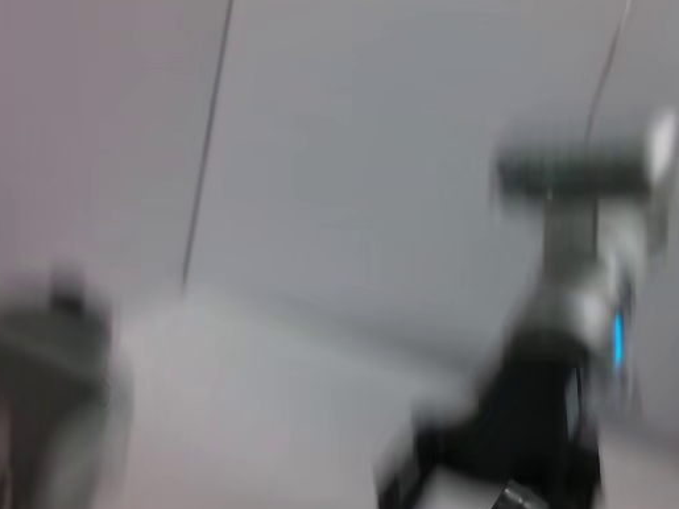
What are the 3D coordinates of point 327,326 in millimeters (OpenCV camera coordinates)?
(-14, 82, 916)

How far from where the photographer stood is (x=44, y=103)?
605mm

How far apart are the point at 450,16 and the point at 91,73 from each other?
0.357m

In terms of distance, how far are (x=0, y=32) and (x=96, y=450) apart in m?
0.359

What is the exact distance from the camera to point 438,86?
2.707 feet

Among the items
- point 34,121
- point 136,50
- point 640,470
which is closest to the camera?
point 34,121

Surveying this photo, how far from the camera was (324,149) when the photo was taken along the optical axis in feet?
2.848

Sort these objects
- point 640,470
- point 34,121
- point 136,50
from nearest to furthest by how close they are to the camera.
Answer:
point 34,121 < point 136,50 < point 640,470

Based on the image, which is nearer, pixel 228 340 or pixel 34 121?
pixel 34 121

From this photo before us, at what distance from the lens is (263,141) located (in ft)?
2.894

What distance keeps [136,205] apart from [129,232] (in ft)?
0.092

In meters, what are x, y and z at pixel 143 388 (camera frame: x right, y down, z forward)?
(-0.181, 0.123, 0.739)

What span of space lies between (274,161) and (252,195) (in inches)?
1.88

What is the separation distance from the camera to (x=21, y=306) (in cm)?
41.8

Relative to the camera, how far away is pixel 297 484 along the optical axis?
0.651m

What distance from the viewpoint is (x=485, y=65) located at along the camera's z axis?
0.810m

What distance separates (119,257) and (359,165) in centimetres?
26.8

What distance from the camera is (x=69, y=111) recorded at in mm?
639

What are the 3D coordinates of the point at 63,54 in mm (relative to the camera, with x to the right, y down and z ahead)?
(-207, -150, 611)

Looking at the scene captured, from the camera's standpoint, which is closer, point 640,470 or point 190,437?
point 190,437

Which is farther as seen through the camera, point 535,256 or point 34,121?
point 535,256

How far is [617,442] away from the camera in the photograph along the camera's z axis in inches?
34.04

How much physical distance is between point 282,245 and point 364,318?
0.405ft
